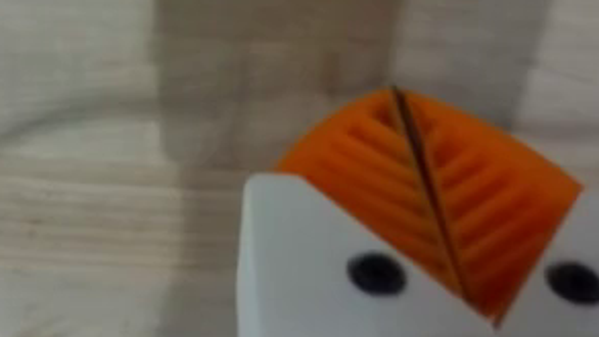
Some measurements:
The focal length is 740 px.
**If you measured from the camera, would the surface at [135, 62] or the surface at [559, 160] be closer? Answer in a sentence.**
The surface at [135, 62] is nearer.

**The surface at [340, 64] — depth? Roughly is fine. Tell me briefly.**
Somewhere near 21 centimeters.

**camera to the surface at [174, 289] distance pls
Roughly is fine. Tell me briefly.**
Roughly 26 centimeters from the viewpoint.

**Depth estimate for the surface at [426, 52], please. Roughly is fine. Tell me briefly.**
Maybe 21 centimeters.

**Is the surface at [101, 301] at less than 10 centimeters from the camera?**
No.

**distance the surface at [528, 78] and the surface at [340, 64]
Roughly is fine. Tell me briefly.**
approx 6 centimeters

